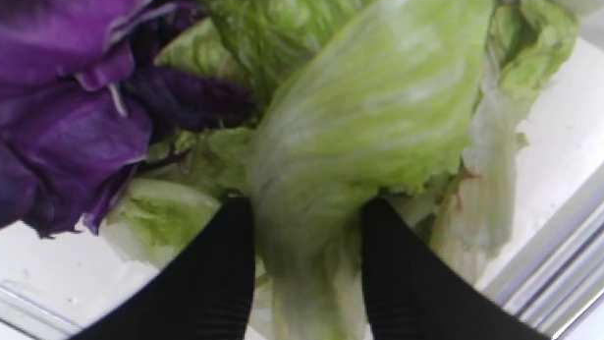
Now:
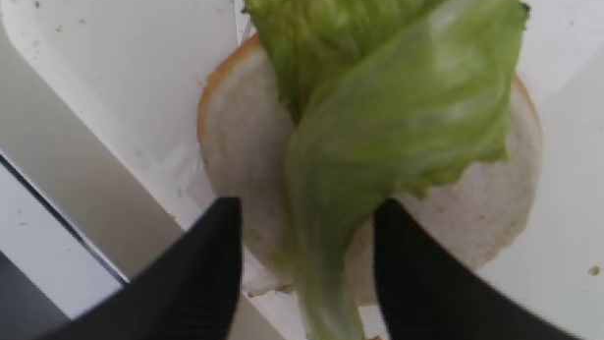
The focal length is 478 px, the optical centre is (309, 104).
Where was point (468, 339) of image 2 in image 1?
on the gripper
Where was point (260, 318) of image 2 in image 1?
out of view
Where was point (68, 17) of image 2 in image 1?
out of view
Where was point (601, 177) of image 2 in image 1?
out of view
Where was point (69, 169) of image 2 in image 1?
out of view
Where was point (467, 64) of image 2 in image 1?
moved
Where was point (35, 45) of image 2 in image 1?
out of view
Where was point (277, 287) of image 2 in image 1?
out of view
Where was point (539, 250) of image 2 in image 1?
out of view
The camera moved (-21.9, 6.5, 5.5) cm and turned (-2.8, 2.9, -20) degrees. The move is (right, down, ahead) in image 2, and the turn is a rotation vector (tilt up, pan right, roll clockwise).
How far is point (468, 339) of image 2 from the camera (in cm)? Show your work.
Match in image 1: it moves with the camera, so can't triangulate
Depth: about 6.4 cm
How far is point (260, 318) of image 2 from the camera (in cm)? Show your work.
Match in image 1: out of view, so can't triangulate
Depth: about 17.4 cm
